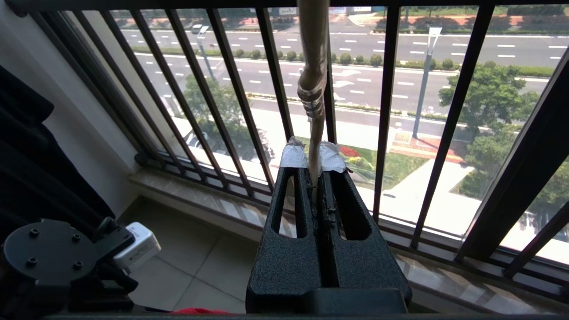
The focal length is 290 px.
Measured from the camera, the point at [177, 267] is 1.45 m away.
The range from the camera to the point at [193, 285] is 1.37 m.
Measured from the camera, the farther of the point at [462, 234] and the point at [176, 276] is the point at [176, 276].
The camera sees the point at [478, 296] at a depth of 0.83 m.
Looking through the camera, the point at [162, 294] is about 1.38 m away.
Between the point at [176, 276] and the point at [177, 267], the distance is 0.04 m.
Looking through the camera, the point at [414, 264] is about 0.93 m away.
